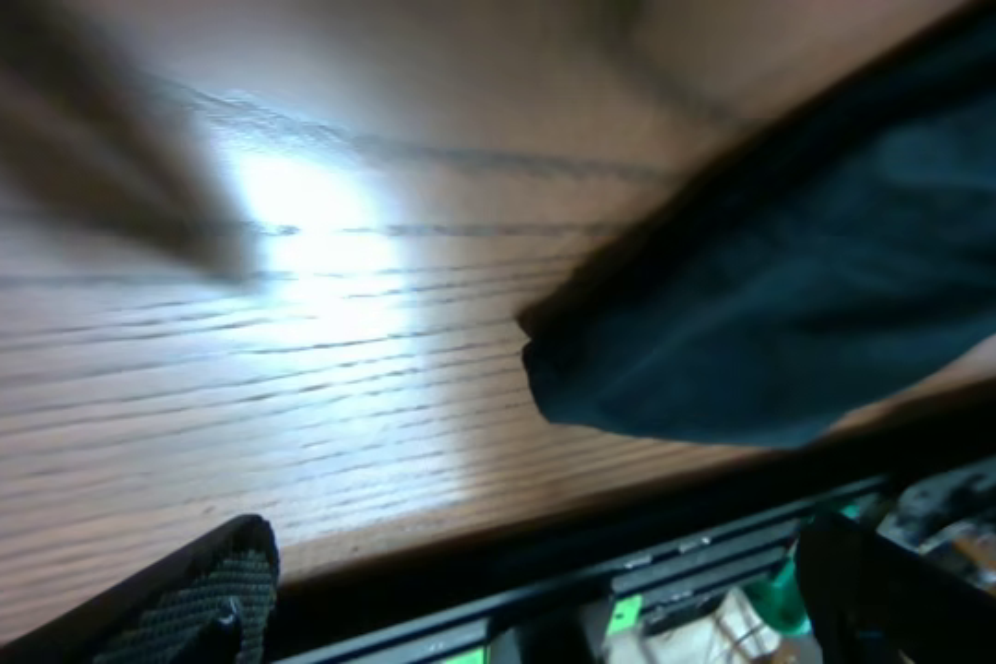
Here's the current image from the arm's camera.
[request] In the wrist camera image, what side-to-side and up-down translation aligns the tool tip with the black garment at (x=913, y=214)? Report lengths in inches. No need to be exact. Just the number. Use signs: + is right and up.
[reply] (4, 1)
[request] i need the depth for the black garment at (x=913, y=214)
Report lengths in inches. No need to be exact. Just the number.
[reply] 7
